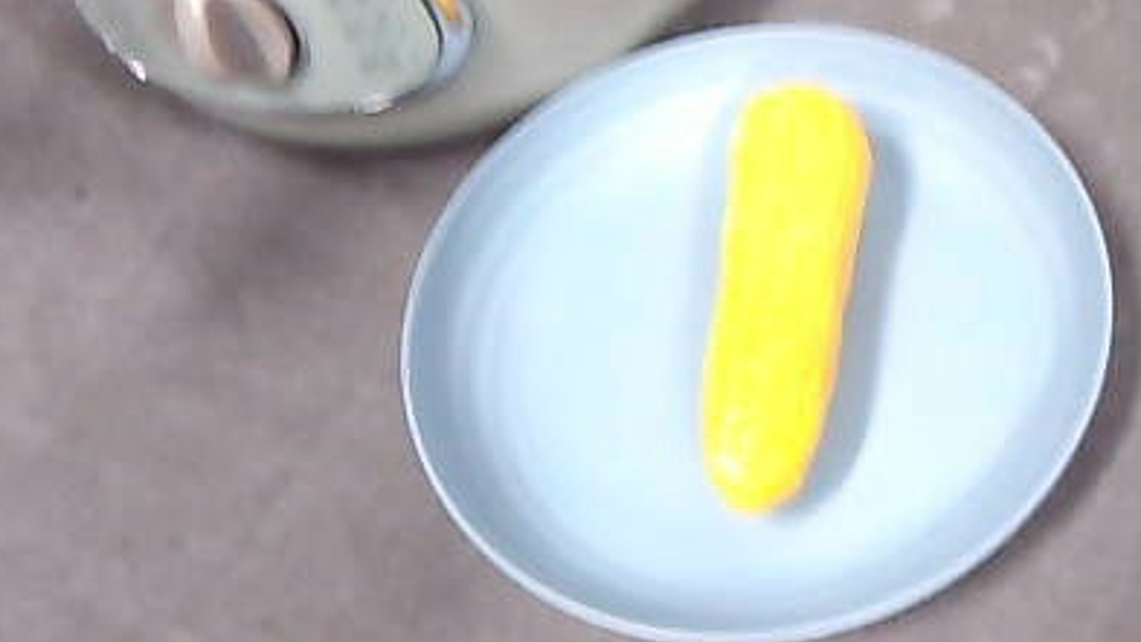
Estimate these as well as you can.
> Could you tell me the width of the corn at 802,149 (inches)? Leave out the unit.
1.4
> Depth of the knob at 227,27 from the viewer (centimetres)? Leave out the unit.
36.2
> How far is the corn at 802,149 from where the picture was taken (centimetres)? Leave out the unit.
36.7
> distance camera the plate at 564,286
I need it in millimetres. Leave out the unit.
404
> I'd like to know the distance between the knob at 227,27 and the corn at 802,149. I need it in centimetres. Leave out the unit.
16.2
